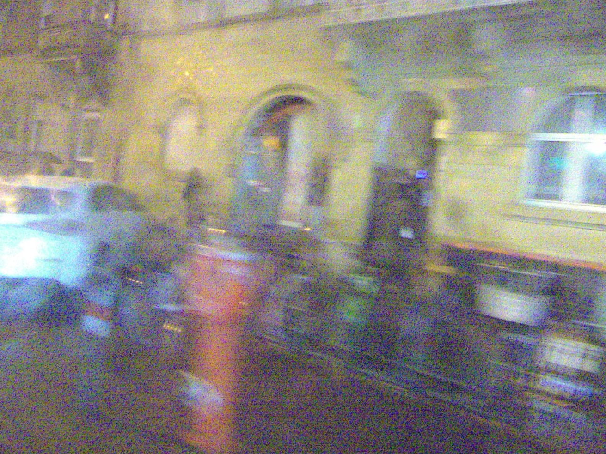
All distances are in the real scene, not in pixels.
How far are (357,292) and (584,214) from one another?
4263mm

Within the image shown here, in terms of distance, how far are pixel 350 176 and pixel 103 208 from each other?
4.75 m

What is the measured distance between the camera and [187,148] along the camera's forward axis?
1212 centimetres

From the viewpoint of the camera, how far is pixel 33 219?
200 inches

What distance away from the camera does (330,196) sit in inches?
366

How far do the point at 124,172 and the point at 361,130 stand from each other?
766 centimetres

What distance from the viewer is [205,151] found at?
11476mm

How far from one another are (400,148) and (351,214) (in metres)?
1.97

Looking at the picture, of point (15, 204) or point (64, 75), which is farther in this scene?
point (64, 75)

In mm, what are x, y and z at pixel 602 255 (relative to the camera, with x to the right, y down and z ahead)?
(4416, 398, 6495)

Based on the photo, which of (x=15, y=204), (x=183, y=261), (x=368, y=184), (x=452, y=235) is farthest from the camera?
(x=368, y=184)

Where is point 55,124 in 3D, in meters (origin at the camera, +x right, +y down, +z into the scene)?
(-8.24, -3.30, 15.68)

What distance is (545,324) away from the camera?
439 centimetres

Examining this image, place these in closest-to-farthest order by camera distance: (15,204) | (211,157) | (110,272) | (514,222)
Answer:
(15,204) → (110,272) → (514,222) → (211,157)

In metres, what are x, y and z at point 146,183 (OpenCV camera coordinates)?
(-4.28, -1.17, 12.75)

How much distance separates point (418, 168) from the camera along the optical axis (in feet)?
34.7

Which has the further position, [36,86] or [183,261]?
[36,86]

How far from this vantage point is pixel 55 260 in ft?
16.6

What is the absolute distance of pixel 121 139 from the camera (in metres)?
13.4

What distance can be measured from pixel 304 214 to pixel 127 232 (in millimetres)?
4198

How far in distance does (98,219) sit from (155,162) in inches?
281

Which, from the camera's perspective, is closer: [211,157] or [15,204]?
[15,204]

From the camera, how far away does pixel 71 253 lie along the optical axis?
5147 millimetres
